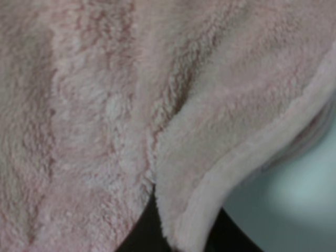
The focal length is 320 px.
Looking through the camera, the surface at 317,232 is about 5.7in away.
